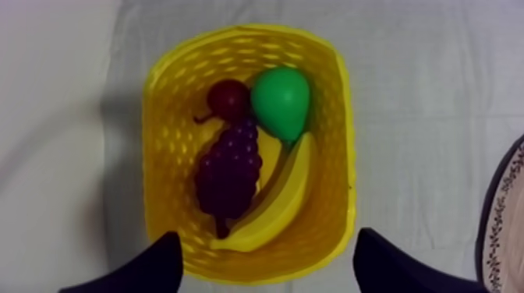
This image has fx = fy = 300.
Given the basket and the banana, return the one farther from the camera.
The banana
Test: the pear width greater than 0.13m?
Nope
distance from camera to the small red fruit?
About 0.314m
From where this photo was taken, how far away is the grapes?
About 0.316m
